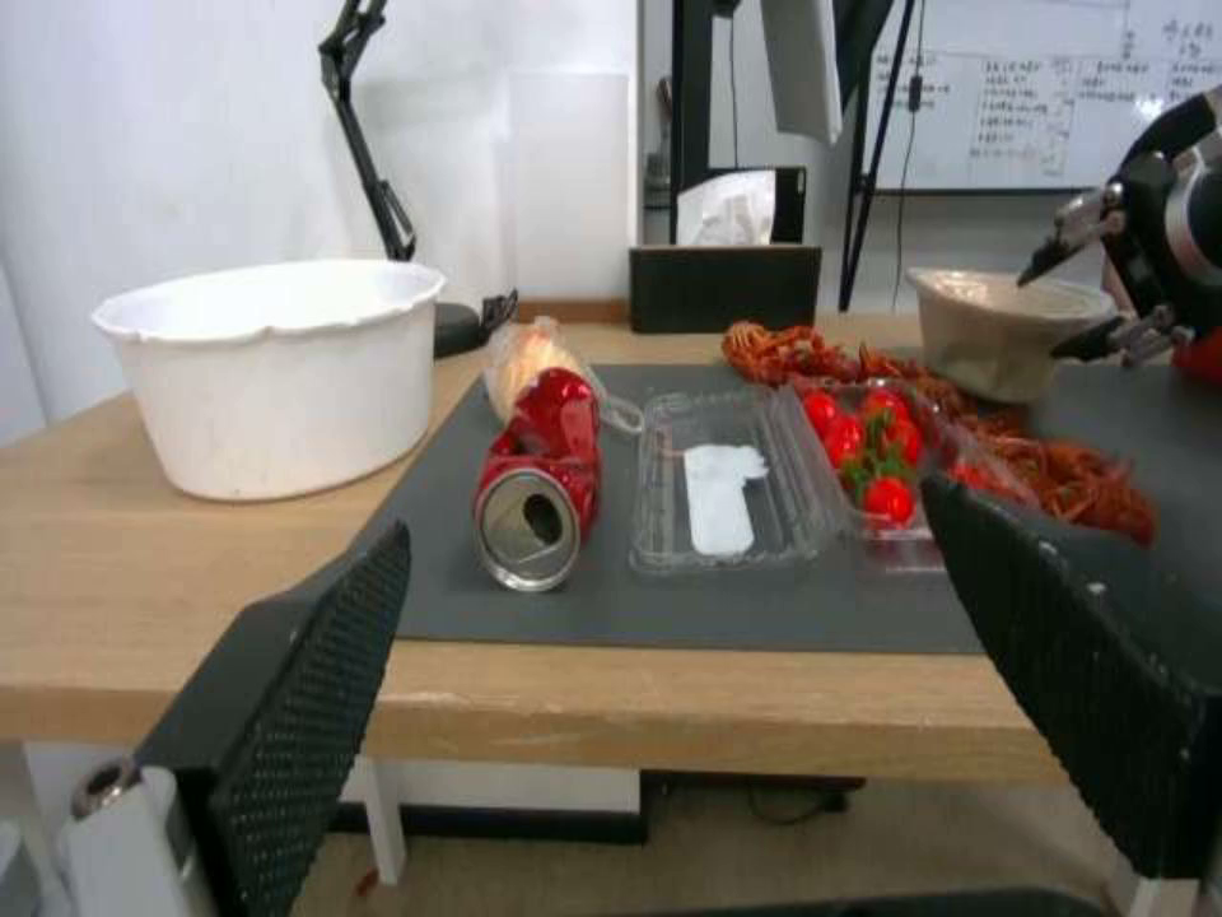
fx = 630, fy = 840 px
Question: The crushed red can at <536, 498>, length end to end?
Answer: 134 millimetres.

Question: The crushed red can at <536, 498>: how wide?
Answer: 61 millimetres.

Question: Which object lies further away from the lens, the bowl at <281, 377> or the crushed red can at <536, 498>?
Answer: The bowl.

